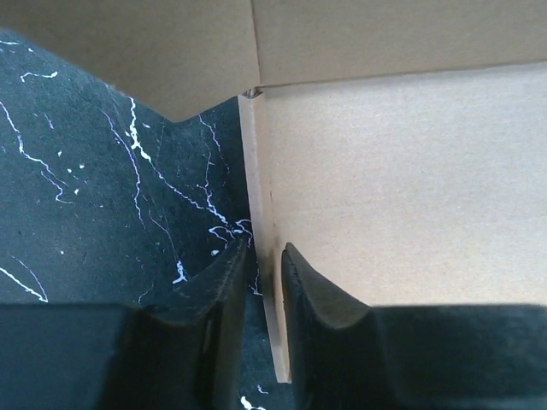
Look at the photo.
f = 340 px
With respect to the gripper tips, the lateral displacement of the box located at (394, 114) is 5.6 cm right.
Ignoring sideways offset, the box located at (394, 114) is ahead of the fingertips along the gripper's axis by 4.2 cm.
